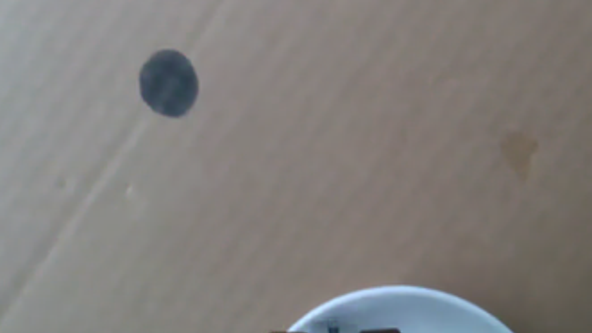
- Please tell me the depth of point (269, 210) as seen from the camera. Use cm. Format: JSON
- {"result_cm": 28.0}
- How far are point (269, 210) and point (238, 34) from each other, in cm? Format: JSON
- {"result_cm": 6.1}
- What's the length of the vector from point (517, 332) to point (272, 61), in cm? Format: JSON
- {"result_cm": 12.3}
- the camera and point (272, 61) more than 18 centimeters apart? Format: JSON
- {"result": true}
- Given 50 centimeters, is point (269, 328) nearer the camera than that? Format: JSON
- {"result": true}
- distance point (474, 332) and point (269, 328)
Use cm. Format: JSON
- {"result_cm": 7.2}
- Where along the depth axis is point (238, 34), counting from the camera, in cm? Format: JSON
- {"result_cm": 27.6}
